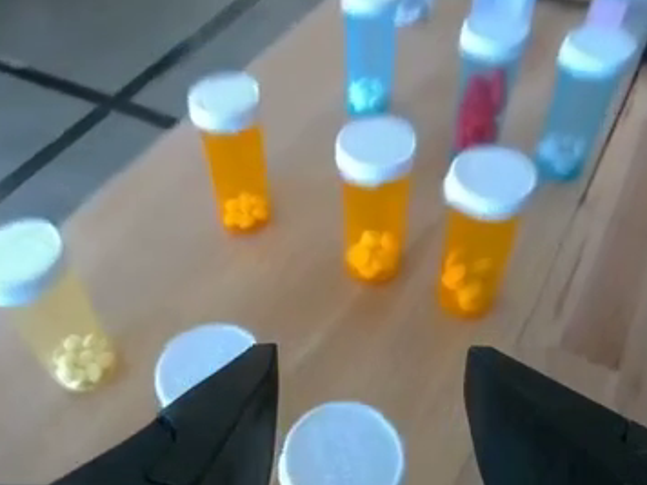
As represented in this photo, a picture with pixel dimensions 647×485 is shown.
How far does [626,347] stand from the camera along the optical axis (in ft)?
1.24

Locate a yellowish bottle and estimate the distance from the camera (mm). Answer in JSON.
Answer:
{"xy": [338, 482], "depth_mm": 136}

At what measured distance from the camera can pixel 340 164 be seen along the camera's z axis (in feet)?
0.66

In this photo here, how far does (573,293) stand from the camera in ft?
1.35

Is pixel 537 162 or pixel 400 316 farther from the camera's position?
pixel 537 162

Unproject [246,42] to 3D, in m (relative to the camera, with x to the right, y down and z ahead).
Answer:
(-0.290, -0.750, 2.253)

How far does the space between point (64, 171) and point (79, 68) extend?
60.1 cm

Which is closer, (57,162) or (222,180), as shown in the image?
(222,180)

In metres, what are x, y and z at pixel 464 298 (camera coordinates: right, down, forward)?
(0.053, 0.021, 0.219)

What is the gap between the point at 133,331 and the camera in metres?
0.23

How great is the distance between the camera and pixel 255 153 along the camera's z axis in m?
0.23

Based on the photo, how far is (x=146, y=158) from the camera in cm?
29.6

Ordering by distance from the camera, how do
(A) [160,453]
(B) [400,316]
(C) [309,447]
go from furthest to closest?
1. (B) [400,316]
2. (C) [309,447]
3. (A) [160,453]

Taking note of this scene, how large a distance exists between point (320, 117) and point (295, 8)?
2.30 meters

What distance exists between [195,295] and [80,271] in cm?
5.2

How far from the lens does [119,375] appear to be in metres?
0.21

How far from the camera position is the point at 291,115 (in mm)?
317

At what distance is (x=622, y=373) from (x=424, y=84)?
21.9 cm
